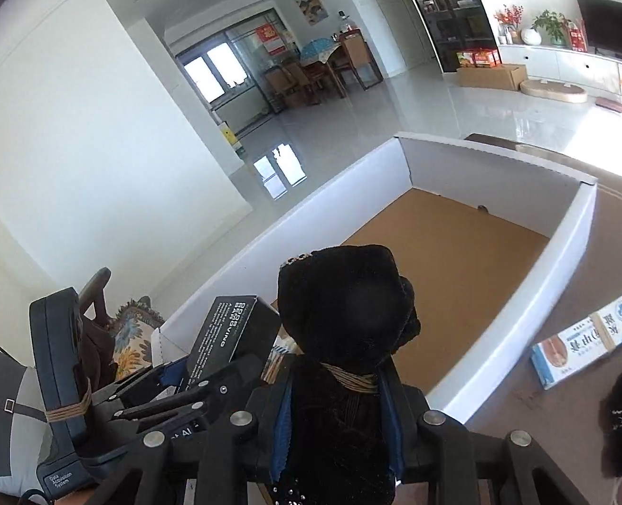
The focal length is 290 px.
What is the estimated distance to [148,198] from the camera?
1.700 m

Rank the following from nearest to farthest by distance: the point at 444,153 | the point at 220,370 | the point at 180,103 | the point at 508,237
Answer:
the point at 220,370, the point at 508,237, the point at 444,153, the point at 180,103

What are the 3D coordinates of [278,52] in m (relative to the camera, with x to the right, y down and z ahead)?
(-0.672, -3.720, 4.486)

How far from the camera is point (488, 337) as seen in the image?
0.152 metres

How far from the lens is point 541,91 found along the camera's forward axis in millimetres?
1533

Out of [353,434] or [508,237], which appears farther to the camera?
[508,237]

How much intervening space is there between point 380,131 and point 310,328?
2459 mm

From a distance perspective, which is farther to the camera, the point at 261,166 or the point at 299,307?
the point at 261,166

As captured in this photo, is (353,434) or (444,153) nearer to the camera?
(353,434)

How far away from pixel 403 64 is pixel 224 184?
357.0 cm

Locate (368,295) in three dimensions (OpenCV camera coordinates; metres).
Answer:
(0.019, 0.015, 0.098)

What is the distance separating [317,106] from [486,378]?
178.90 inches

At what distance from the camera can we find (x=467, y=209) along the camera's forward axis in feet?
1.247

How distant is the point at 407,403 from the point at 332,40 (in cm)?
472.6

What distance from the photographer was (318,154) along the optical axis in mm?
2423

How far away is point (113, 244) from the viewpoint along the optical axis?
65.72 inches

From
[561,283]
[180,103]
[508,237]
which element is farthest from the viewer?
[180,103]

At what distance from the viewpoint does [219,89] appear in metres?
4.458

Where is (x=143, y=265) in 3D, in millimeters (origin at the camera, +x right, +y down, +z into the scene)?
(-1194, 56, 1841)

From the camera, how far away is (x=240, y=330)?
19.6 cm

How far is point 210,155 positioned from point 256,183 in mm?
815

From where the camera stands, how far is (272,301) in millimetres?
433

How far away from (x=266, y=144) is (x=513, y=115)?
2861 mm
